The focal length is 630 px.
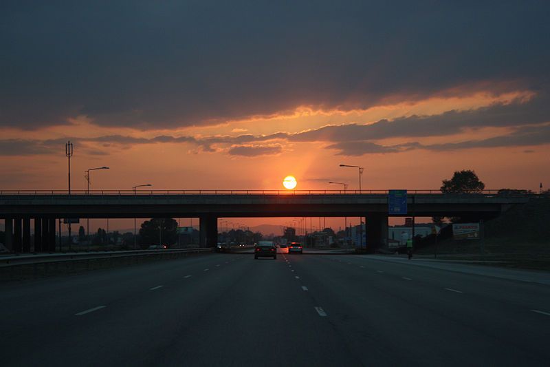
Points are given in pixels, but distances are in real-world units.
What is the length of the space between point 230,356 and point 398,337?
10.7ft

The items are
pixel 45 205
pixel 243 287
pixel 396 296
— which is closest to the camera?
pixel 396 296

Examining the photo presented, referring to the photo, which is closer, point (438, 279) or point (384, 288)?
point (384, 288)

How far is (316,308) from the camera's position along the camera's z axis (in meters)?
15.5

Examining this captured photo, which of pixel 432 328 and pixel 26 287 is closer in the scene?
pixel 432 328

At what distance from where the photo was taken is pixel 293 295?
19.1 metres

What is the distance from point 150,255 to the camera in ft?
177

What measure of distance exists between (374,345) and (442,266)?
36143mm

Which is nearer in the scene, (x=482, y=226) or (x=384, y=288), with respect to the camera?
(x=384, y=288)

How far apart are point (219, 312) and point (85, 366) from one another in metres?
6.30

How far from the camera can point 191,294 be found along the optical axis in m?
19.4

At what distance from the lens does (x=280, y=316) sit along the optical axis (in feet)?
45.3

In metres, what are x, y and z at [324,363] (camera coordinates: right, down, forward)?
(0.67, 2.42, 8.48)

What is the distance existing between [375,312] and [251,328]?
3.81 m

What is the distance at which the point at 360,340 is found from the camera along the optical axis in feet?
34.3

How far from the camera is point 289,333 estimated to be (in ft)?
36.9

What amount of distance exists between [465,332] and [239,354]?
4568 millimetres

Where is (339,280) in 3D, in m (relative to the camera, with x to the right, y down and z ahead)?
(2.73, 4.11, 26.80)

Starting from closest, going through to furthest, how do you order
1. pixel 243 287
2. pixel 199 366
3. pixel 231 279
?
pixel 199 366
pixel 243 287
pixel 231 279

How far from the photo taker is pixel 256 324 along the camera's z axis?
40.8 ft

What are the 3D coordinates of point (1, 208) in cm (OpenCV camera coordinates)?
(-3423, 309, 7894)

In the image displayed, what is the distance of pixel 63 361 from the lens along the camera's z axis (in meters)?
8.53

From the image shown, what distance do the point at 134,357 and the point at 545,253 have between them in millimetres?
60965
